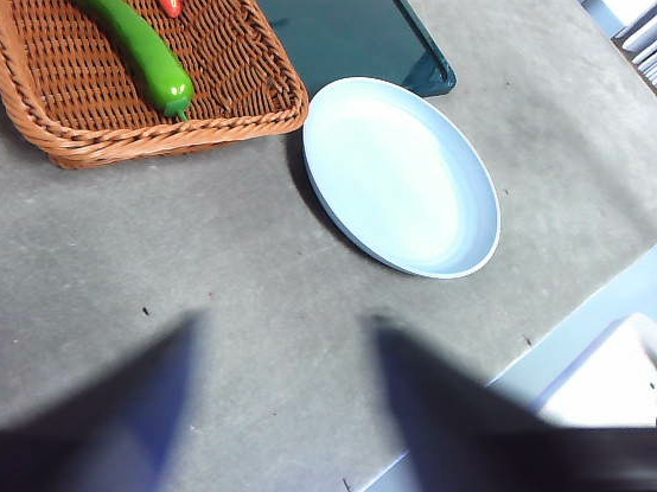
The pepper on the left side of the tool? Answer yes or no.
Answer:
Yes.
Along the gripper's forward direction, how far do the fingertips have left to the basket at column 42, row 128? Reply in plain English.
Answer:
Looks like 6.3in.
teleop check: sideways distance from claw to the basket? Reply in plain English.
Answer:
About 4.9in left.
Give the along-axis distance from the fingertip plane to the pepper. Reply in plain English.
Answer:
11.1in in the pointing direction.
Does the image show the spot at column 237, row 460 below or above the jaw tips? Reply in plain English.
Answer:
The spot at column 237, row 460 appears below the jaw tips in the image.
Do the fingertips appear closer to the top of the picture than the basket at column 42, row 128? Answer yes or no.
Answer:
No.
